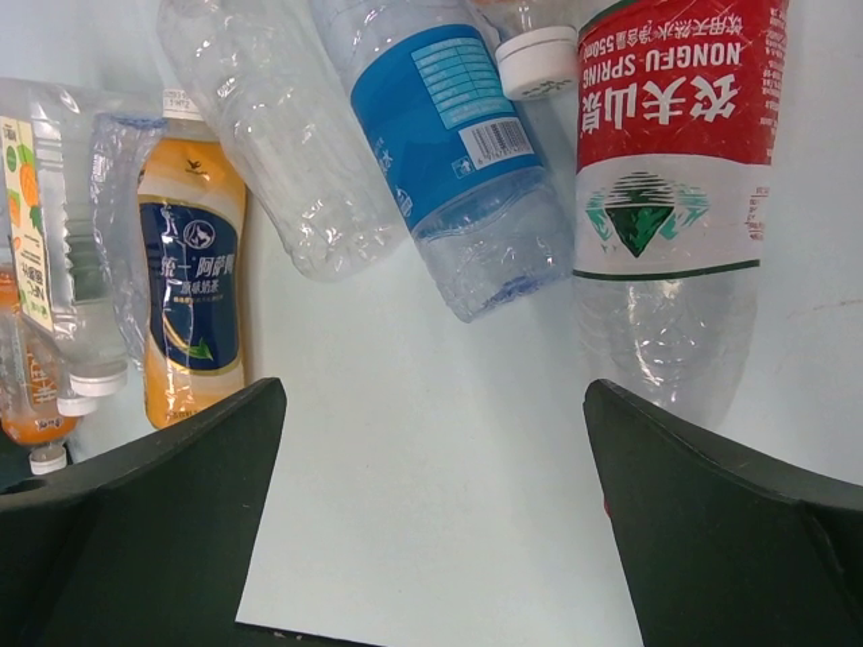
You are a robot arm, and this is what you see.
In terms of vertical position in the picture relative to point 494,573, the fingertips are further up.
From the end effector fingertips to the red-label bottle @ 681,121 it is 11 cm.
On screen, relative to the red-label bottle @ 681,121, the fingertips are lower.
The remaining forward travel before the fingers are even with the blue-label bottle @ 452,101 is 11 cm.
